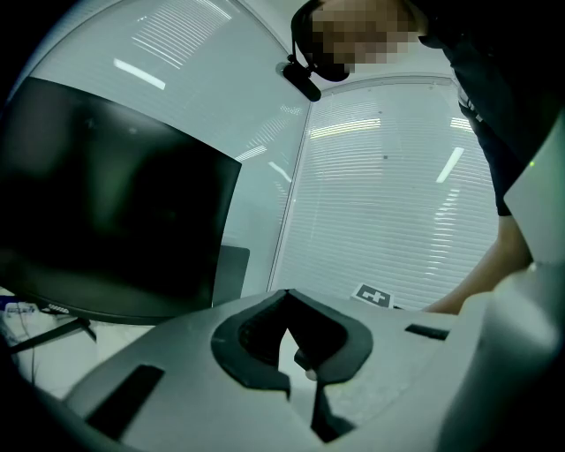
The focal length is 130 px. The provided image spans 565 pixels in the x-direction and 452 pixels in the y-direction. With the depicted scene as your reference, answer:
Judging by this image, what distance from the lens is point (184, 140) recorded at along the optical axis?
0.630 feet

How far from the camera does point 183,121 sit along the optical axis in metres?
0.294

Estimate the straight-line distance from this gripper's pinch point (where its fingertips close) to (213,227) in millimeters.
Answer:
217

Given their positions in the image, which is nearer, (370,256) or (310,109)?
(370,256)

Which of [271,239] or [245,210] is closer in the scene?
[245,210]

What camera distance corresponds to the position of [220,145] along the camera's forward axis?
0.414 metres

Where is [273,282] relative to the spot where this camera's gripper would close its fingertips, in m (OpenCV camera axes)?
(-0.066, 0.272, 0.604)

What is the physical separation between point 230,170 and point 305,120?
0.898 metres

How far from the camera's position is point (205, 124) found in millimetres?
352

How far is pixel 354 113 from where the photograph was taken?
627 millimetres

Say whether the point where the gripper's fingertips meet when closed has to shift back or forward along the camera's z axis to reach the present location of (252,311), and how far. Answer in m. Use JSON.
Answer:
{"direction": "back", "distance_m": 0.040}

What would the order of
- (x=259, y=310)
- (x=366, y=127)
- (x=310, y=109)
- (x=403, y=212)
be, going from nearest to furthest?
(x=259, y=310) < (x=403, y=212) < (x=366, y=127) < (x=310, y=109)

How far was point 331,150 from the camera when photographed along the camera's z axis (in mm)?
682

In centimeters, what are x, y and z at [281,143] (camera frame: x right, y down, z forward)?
(-1.3, -45.0, 66.3)

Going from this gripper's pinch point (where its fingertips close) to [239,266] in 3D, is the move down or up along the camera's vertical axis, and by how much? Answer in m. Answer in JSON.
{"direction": "down", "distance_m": 0.107}

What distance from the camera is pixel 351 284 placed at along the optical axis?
50.9 cm

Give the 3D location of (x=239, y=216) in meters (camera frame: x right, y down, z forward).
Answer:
(-0.178, -0.035, 0.527)

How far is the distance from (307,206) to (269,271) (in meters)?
0.413

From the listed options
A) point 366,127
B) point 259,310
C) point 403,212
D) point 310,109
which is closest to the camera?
point 259,310

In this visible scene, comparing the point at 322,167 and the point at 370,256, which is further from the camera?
the point at 322,167

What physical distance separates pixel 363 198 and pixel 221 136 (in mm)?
641

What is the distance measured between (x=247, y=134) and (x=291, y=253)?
0.616 m

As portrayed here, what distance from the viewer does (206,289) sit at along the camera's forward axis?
0.246 meters

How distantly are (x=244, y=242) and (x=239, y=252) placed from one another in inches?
2.92

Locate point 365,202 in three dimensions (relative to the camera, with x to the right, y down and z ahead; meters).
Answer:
(0.368, -0.103, 0.542)

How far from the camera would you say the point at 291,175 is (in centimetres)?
77.0

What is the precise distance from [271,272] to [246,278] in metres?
0.164
